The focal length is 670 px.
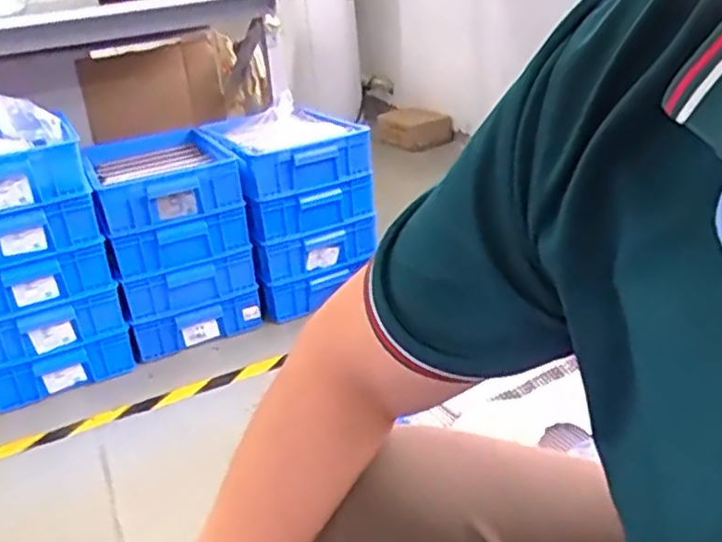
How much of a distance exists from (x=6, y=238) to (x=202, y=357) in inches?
19.03

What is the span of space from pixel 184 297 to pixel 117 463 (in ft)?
1.232

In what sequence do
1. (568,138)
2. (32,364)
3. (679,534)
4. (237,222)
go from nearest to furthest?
(679,534), (568,138), (32,364), (237,222)

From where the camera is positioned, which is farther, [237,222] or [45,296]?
[237,222]

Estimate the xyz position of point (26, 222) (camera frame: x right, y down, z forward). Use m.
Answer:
(-0.620, -0.090, 1.206)

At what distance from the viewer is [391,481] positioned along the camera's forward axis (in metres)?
0.429

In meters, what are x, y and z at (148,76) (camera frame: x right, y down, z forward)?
(-0.691, -0.633, 2.138)

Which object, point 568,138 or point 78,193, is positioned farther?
point 78,193

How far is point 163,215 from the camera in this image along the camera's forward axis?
1358 millimetres

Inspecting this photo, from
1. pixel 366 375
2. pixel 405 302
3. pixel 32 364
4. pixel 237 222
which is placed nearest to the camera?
pixel 405 302

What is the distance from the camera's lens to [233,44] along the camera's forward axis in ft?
7.094

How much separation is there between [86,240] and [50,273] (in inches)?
3.63

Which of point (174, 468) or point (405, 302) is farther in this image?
point (174, 468)

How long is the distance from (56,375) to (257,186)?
22.24 inches

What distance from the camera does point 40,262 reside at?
123.4 cm

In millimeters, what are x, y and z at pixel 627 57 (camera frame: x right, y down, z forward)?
(92, -74, 239)

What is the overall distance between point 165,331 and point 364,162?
0.588 m

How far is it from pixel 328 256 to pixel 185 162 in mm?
431

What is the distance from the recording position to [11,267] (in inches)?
47.54

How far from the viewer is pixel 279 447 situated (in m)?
0.404

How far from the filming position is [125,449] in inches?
48.03

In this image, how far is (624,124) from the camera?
0.241 metres

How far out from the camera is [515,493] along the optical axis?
0.441 metres
